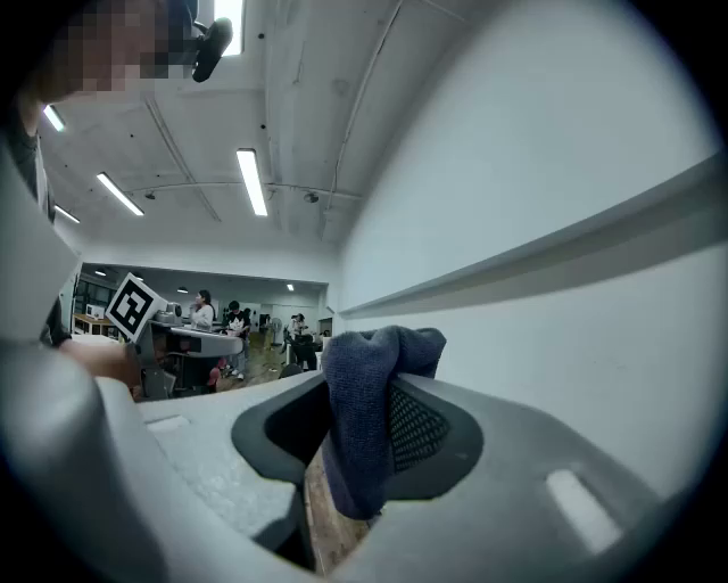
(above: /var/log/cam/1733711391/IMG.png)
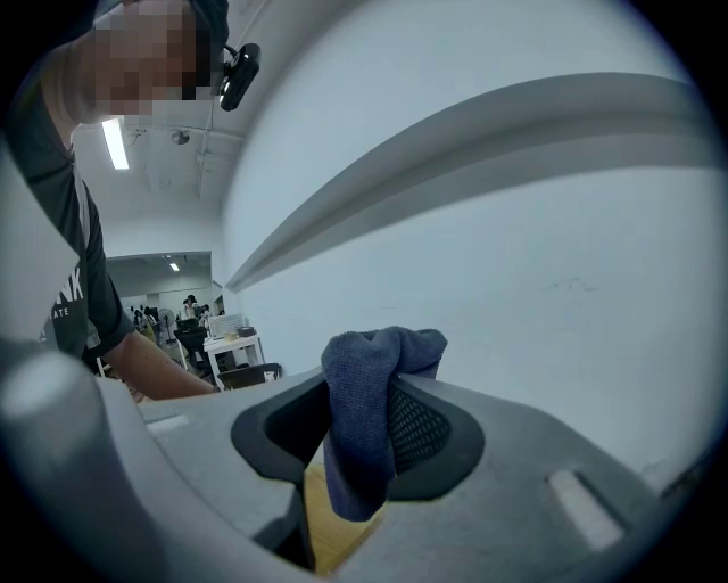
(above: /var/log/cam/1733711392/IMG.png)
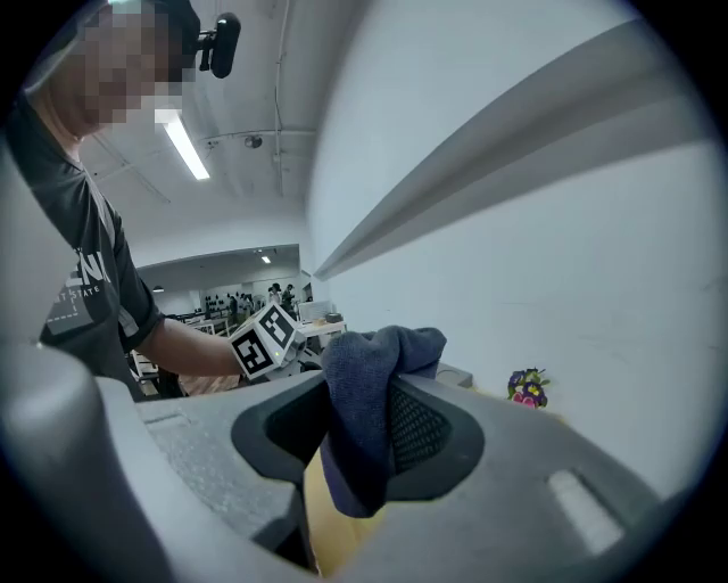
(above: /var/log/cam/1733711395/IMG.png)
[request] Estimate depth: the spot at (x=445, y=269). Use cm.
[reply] The spot at (x=445, y=269) has a depth from the camera of 60.7 centimetres.
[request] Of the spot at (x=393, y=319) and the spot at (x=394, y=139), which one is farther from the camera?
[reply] When the spot at (x=394, y=139) and the spot at (x=393, y=319) are compared by camera distance, the farther is the spot at (x=393, y=319).
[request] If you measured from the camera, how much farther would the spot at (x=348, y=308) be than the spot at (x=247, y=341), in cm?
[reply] Along the viewing axis, the spot at (x=348, y=308) lies beyond the spot at (x=247, y=341) by 159.3 centimetres.
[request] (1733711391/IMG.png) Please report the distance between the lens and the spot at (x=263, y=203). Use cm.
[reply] The spot at (x=263, y=203) is at a depth of 206.6 centimetres.
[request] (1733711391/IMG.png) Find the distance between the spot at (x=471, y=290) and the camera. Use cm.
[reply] Seen from the camera, the spot at (x=471, y=290) lies at a depth of 81.3 centimetres.
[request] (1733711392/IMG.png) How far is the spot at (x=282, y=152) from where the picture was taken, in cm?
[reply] The photo places the spot at (x=282, y=152) at a depth of 70.5 centimetres.
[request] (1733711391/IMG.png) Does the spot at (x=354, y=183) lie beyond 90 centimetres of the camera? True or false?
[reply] True.
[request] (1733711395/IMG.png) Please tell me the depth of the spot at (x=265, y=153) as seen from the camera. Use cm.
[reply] The spot at (x=265, y=153) has a depth from the camera of 185.5 centimetres.
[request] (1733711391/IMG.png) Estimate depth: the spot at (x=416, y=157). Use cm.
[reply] The scene depth at the spot at (x=416, y=157) is 104.1 centimetres.
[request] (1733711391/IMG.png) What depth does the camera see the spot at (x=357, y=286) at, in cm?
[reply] Measured from the camera, the spot at (x=357, y=286) is 218.1 centimetres away.
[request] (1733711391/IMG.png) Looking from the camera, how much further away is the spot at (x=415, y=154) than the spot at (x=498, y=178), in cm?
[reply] Relative to the spot at (x=498, y=178), the spot at (x=415, y=154) is further back by 55.3 centimetres.
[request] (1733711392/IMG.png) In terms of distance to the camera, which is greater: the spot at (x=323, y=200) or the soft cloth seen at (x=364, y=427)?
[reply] From the camera's viewpoint, the farther of the spot at (x=323, y=200) and the soft cloth seen at (x=364, y=427) is the spot at (x=323, y=200).
